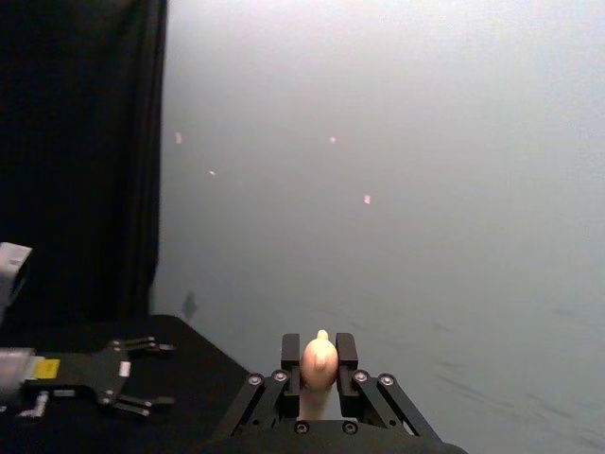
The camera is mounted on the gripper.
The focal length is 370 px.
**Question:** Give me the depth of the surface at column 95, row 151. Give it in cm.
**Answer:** 94.1

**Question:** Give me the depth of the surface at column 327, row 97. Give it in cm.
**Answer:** 57.8

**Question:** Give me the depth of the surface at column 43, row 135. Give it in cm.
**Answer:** 86.2

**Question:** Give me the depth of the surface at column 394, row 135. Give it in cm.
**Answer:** 49.2

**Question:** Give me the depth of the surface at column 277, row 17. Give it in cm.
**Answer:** 66.6

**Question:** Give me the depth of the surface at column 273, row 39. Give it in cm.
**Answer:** 67.2

